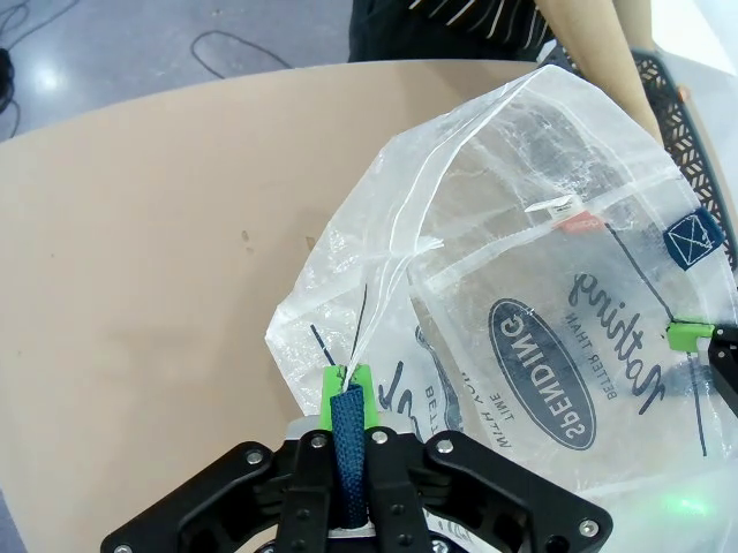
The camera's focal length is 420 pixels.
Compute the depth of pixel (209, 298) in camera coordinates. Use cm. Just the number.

34.2

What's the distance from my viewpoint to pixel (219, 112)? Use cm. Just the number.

36.8

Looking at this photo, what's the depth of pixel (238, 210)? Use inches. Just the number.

14.2

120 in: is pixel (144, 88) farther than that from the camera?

No

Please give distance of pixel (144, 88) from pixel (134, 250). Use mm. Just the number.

1347

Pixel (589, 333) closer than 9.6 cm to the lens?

No

